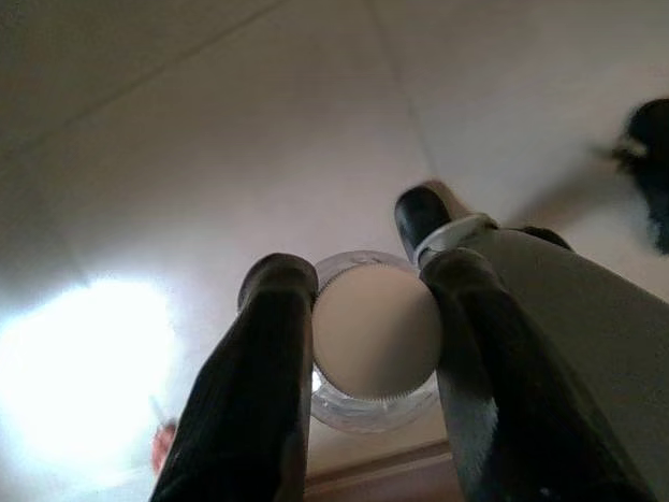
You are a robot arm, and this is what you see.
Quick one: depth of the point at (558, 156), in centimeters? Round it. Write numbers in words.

Fifty-four centimetres

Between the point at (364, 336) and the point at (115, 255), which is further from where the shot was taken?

The point at (115, 255)

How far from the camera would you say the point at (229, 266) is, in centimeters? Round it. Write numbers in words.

Sixty-seven centimetres

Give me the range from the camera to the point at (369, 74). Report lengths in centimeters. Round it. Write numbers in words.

Fifty-six centimetres

